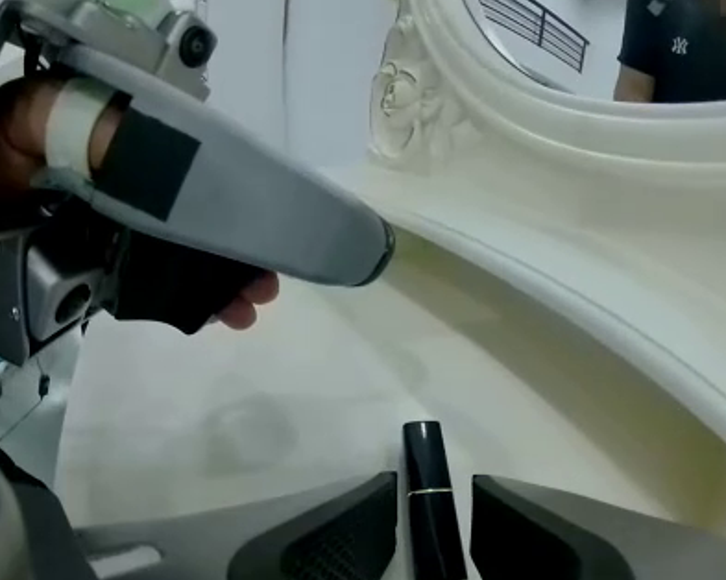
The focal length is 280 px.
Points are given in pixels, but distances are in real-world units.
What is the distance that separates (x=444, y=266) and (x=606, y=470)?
0.838 ft

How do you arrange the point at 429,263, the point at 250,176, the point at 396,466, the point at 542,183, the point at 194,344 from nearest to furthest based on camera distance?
the point at 250,176 < the point at 396,466 < the point at 542,183 < the point at 194,344 < the point at 429,263

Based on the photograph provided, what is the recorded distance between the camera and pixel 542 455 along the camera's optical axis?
4.47 inches

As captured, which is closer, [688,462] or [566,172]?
[688,462]

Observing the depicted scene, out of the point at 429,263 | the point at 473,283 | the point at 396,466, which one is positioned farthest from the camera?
the point at 429,263

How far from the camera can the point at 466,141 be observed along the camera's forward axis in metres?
0.261

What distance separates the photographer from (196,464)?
0.452ft

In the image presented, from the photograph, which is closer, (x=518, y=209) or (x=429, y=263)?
(x=518, y=209)

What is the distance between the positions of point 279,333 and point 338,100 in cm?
57.2

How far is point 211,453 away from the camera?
5.64 inches

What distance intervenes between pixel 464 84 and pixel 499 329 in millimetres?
230

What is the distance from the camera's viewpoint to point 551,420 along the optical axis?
5.14 inches

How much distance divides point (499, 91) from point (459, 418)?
255mm

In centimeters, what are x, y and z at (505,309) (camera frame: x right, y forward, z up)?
(12.8, 23.2, -1.5)

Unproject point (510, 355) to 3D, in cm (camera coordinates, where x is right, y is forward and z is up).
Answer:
(10.8, 18.3, -4.7)

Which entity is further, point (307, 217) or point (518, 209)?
point (518, 209)

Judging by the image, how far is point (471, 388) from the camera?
0.535 ft

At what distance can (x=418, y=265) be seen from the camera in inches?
12.71

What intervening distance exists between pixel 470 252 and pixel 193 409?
7.90 inches

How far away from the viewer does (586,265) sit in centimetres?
11.5

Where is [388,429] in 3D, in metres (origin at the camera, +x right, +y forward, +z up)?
(0.012, 0.146, -0.078)

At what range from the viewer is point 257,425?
0.516 feet

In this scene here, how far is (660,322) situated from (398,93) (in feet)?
1.139
